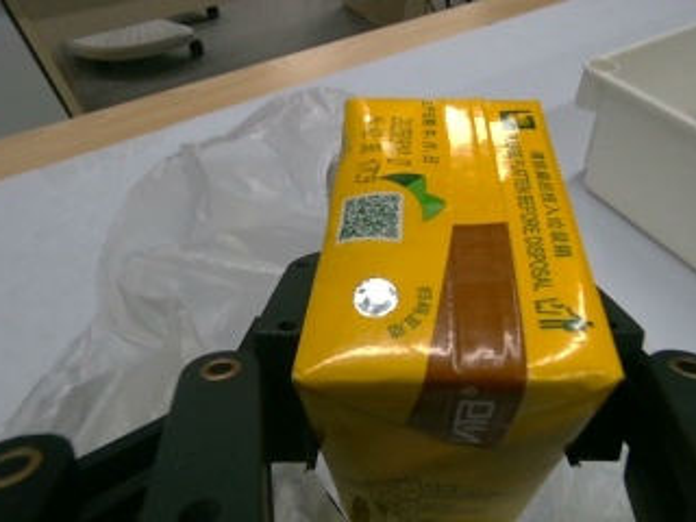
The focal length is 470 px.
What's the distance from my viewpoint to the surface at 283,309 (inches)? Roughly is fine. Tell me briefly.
The surface at 283,309 has a depth from the camera of 3 in.
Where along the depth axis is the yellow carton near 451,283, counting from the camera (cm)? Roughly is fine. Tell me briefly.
The yellow carton near 451,283 lies at roughly 7 cm from the camera.
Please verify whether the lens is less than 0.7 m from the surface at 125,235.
yes
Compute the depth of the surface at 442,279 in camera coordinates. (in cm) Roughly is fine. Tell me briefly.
In camera coordinates, the surface at 442,279 has a depth of 7 cm.
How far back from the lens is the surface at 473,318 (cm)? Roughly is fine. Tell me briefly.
From the viewpoint of this photo, the surface at 473,318 is 7 cm away.
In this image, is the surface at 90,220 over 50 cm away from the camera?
no
